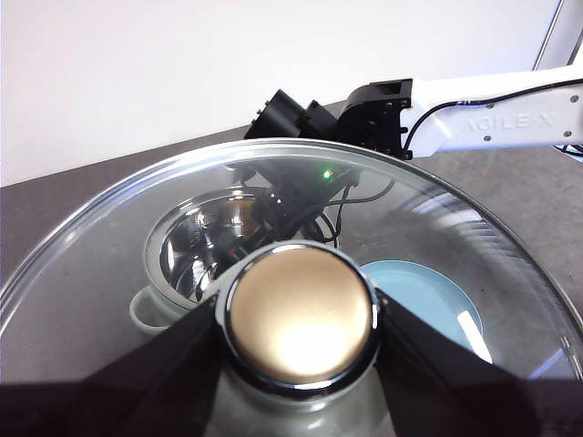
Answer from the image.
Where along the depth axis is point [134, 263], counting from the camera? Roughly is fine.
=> 7in or so.
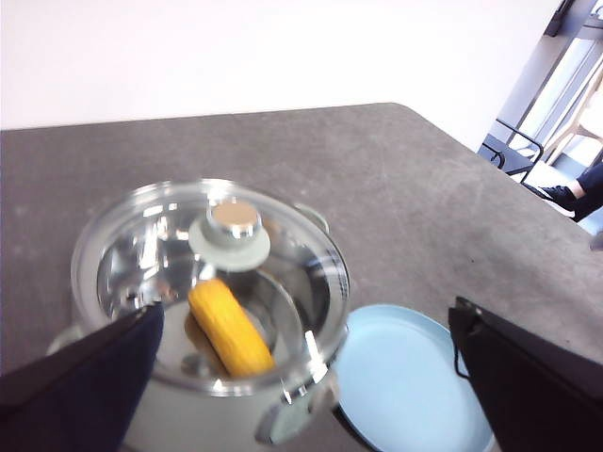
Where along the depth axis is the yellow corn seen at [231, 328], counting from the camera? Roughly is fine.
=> 16in or so.
